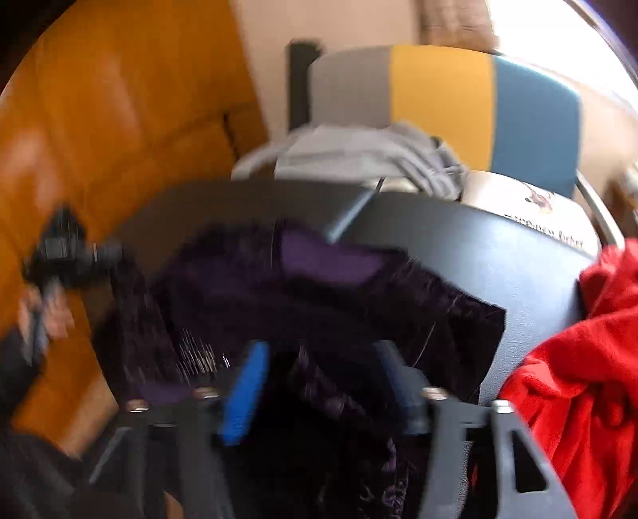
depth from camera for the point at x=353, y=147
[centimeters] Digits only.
68.6

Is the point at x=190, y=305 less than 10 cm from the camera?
no

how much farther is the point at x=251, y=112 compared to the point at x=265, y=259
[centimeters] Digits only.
84.6

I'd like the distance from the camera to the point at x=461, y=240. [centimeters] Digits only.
31.6

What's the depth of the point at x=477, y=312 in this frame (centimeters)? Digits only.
21.2

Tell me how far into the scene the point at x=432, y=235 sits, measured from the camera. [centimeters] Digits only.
33.2

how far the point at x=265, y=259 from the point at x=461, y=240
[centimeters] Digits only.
28.2

